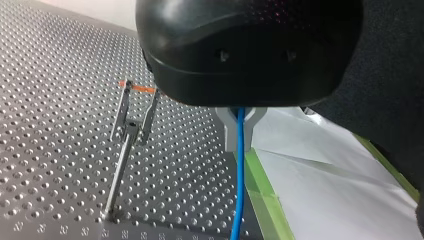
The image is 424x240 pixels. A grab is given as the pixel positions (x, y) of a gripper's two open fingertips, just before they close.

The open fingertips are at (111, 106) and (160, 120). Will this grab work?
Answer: Yes

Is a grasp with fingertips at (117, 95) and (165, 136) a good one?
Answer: Yes

